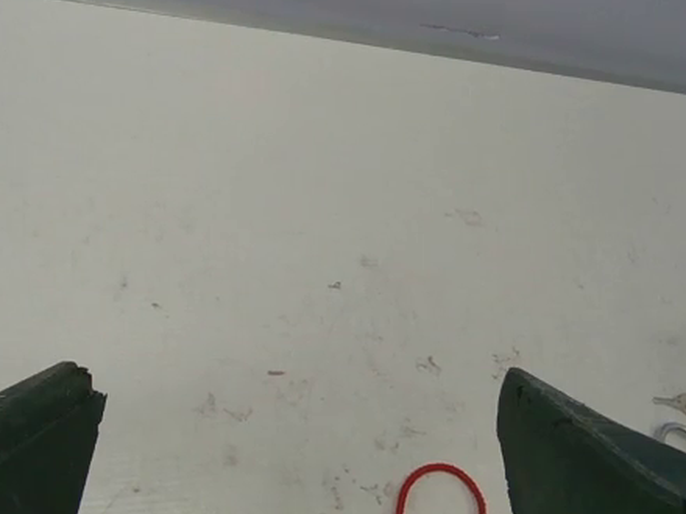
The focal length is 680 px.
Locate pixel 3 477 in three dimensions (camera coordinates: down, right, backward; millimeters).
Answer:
(35, -53, -101)

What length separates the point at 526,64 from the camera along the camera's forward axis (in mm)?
787

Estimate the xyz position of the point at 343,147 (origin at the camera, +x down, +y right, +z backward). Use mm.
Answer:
(-98, 0, -613)

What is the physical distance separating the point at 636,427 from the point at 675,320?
0.134 m

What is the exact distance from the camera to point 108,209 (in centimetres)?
50.0

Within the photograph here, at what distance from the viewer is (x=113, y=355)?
0.443 m

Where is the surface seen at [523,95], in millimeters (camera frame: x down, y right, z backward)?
(-171, 191, -740)

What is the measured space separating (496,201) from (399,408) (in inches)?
9.56

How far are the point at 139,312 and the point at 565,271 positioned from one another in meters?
0.380

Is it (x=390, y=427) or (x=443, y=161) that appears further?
(x=443, y=161)

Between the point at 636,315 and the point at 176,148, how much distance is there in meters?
0.435

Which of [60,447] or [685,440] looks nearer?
[60,447]

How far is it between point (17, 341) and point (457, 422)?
31.5 cm

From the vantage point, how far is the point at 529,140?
704mm

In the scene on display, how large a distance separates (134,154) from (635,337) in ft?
1.510

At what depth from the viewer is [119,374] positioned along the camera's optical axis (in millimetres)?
437

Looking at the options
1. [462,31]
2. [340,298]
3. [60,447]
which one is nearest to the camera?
[60,447]

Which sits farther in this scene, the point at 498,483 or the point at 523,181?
the point at 523,181

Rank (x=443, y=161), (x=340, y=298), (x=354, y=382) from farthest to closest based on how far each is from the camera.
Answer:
(x=443, y=161) > (x=340, y=298) > (x=354, y=382)

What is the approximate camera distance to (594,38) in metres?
0.792

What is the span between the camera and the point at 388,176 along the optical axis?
2.013ft

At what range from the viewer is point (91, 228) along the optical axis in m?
0.487

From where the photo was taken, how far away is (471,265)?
1.938 ft
